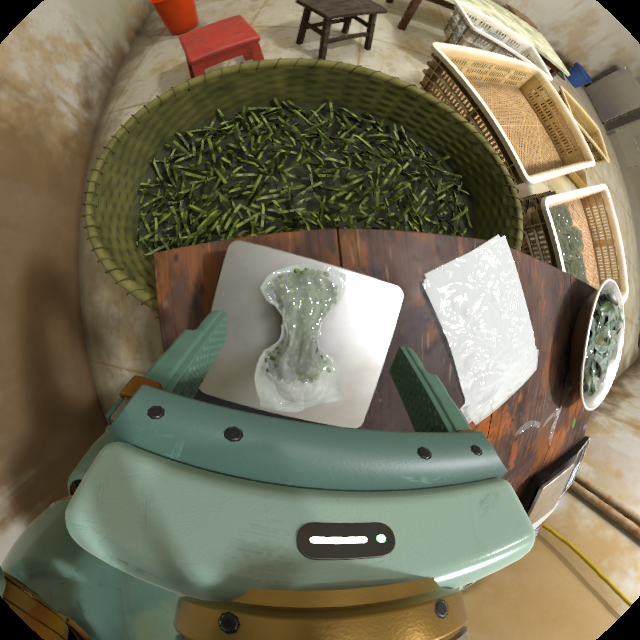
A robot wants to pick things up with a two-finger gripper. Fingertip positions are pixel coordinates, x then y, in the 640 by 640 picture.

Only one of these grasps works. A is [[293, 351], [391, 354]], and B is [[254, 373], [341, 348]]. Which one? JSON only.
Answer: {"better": "B", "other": "finger_hits_object"}

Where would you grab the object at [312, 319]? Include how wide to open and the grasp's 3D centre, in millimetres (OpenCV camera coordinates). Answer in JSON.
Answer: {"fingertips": [[257, 345], [345, 298]], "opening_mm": 86, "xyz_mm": [-16, 2, 215]}

